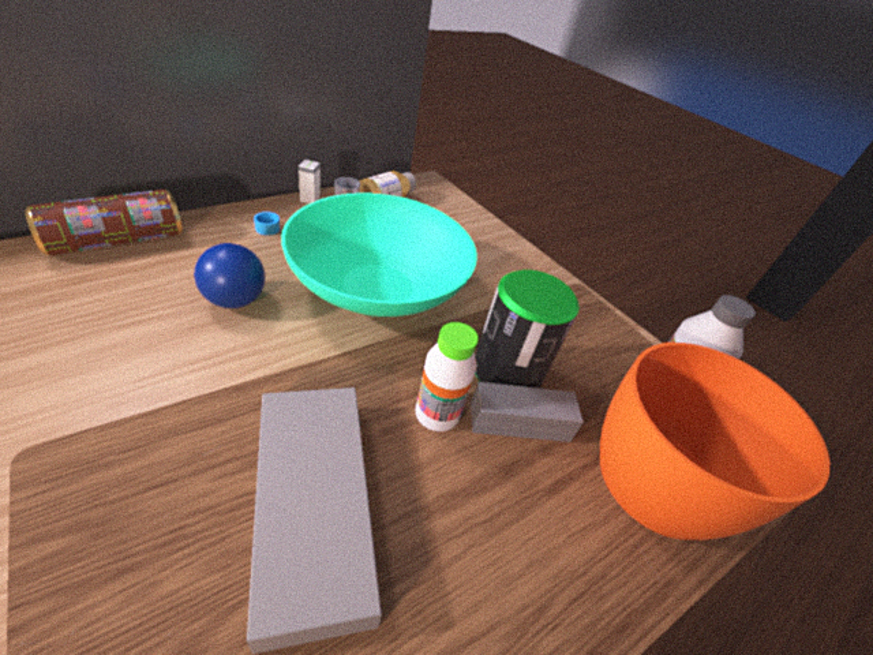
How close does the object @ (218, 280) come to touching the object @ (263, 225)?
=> 9.8 centimeters.
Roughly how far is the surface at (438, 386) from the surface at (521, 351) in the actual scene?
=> 8.5 centimeters.
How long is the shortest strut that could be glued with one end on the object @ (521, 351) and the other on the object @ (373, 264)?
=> 4.3 centimeters.
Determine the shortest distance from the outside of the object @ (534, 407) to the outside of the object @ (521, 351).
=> 0.8 centimeters.
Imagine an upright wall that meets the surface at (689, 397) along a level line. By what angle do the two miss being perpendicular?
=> 81°.
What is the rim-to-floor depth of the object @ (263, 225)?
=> 1.2 centimeters.
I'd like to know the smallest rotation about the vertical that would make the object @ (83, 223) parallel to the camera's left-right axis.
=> 34°.
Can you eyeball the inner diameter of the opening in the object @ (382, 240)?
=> 20.4 centimeters.
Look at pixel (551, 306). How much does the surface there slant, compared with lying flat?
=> 0°.
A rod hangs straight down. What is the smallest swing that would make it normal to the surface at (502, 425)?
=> 90°.
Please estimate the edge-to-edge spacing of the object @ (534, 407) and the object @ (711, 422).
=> 1.7 centimeters.
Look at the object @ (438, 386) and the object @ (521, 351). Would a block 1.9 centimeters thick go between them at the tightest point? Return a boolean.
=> True
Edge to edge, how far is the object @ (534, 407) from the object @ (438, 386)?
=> 1.1 centimeters.
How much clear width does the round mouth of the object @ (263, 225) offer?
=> 2.6 centimeters.
